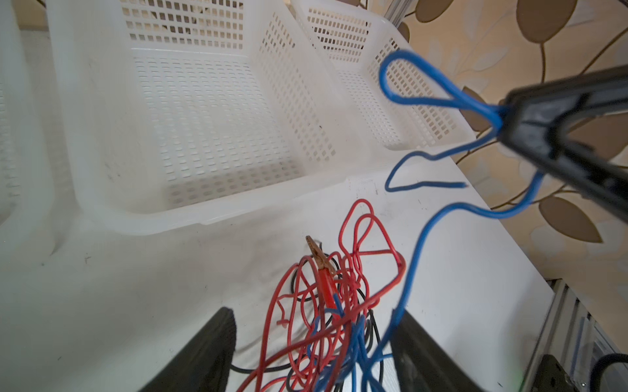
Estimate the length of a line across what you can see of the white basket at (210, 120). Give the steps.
True span ≈ 26.3 cm
Edges: (64, 122), (331, 81)
Span in the image = √((331 − 64)² + (122 − 81)²) = 270 px
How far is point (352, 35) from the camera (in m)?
0.487
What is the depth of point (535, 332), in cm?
38.4
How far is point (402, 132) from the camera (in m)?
0.486
